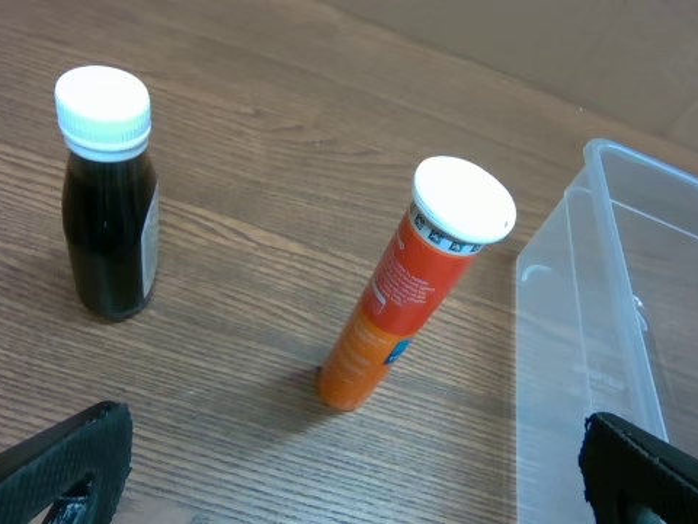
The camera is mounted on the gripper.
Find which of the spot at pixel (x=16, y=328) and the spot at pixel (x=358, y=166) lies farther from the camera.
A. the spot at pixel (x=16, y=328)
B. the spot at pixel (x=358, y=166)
B
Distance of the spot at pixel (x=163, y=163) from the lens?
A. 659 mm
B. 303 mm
B
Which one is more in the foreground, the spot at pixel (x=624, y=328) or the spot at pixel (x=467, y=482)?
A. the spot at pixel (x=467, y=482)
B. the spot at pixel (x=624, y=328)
B
